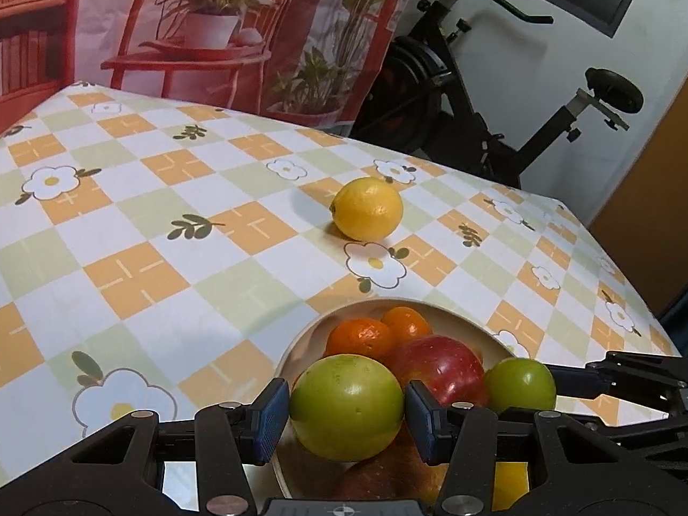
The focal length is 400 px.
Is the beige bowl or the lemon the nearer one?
The beige bowl.
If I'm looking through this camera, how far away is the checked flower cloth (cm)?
About 25.0 centimeters.
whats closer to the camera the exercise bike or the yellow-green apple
The yellow-green apple.
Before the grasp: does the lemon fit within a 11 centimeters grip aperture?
Yes.
